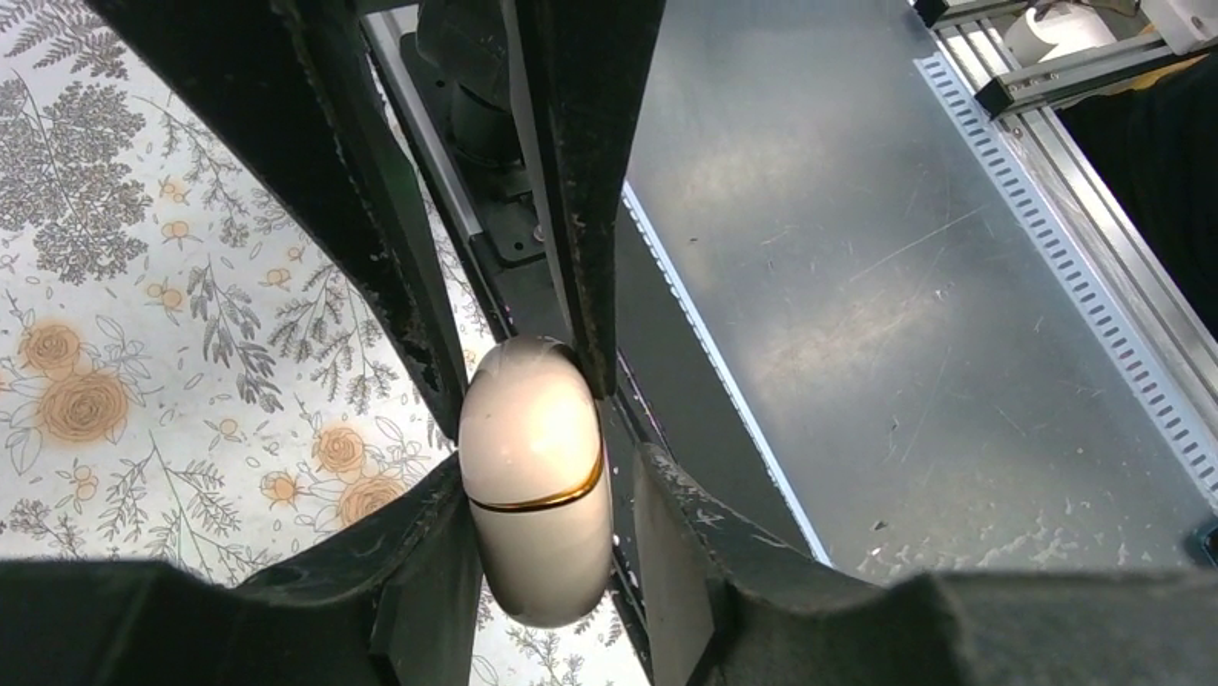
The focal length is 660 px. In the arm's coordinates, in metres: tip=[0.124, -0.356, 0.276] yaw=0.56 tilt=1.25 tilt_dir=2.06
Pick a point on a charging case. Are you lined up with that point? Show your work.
Charging case: pixel (536, 476)
Spot straight below the gripper: (561, 458)
Offset right in the image ≈ -0.013 m
Offset up in the image ≈ -0.015 m
Image right, in the arm's axes = (cos(yaw), sin(yaw)) = (cos(0.56), sin(0.56)) = (0.847, 0.531)
Image up, in the arm's axes = (-sin(yaw), cos(yaw)) = (-0.531, 0.847)
Move = offset right × image right + offset up × image up = -0.013 × (0.847, 0.531) + (-0.015) × (-0.531, 0.847) = (-0.003, -0.020) m
Goal = tip + move = (0.124, -0.356) + (-0.003, -0.020) = (0.121, -0.376) m
Length of the move = √((-0.003)² + (-0.020)²) = 0.02022 m
Lined up (within 0.02 m)? 0.02022 ≥ 0.02, so no
